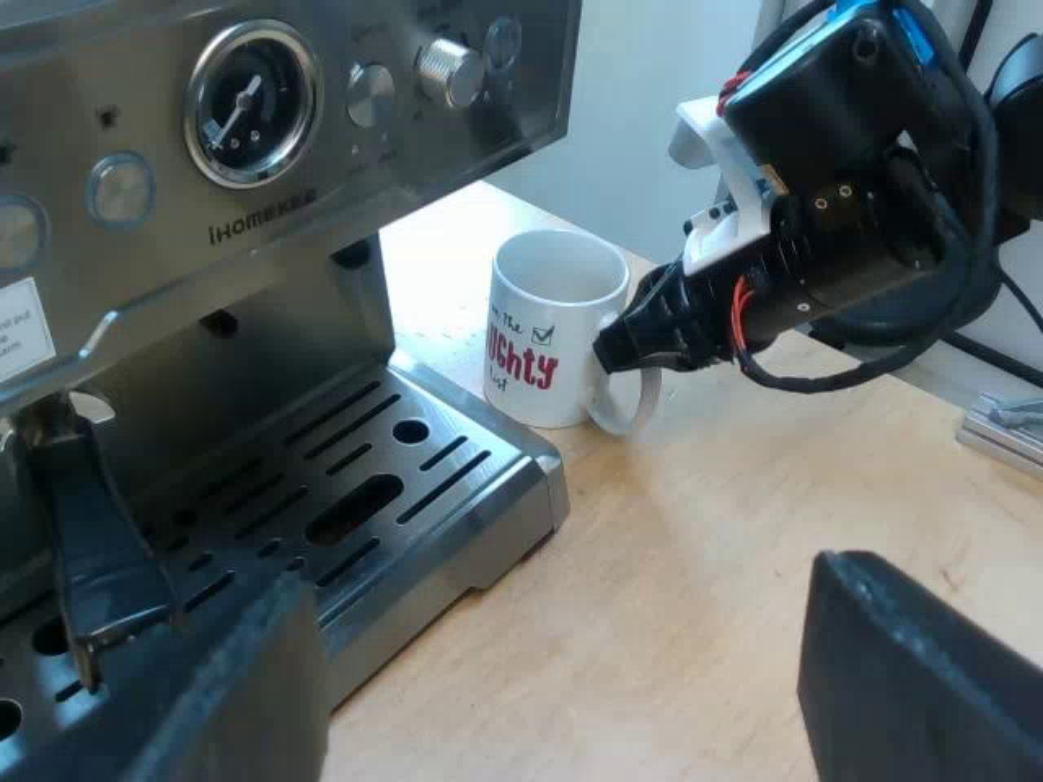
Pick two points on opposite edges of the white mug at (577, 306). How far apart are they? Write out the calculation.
Real span: about 11.7 cm
Endpoints: (568, 426), (584, 235)
Apparent span = sqrt((584 - 568)^2 + (426 - 235)^2) = 192 px
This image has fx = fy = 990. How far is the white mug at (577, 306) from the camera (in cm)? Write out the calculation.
Depth = focal length * real span / apparent span = 990 * 11.7 / 192 = 60.3 cm
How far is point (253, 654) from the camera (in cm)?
9.6
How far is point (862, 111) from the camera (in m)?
0.38
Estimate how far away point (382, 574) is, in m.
0.44
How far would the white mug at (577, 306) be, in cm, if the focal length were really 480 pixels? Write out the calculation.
Depth = focal length * real span / apparent span = 480 * 11.7 / 192 = 29.2 cm
